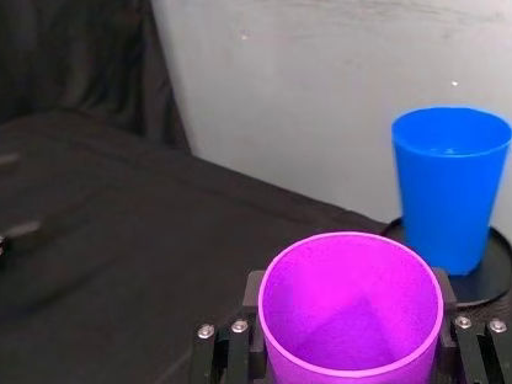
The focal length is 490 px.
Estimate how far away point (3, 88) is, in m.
0.760
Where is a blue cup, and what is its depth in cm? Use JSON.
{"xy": [451, 184], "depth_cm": 23.9}
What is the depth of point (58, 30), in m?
0.799
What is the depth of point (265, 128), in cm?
97.2
